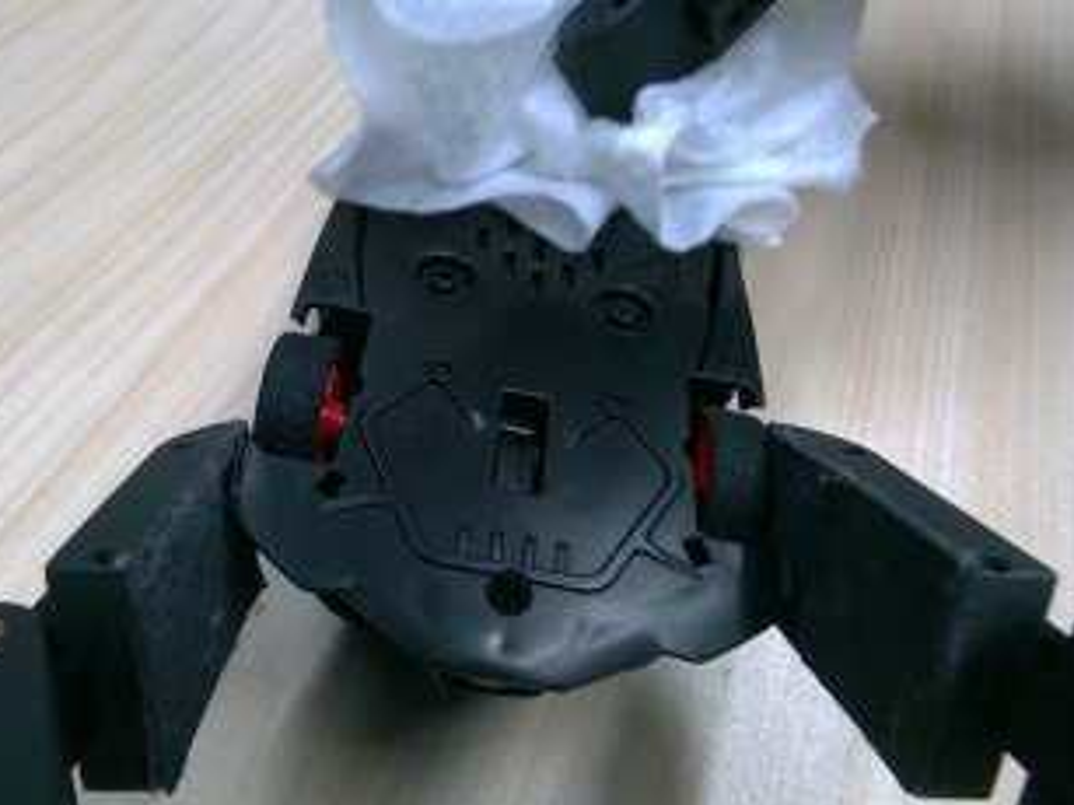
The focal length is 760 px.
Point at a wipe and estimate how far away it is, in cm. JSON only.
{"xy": [477, 134], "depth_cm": 10.9}
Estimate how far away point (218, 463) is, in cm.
8.3
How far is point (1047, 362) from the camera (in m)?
0.157
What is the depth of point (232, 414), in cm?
14.7
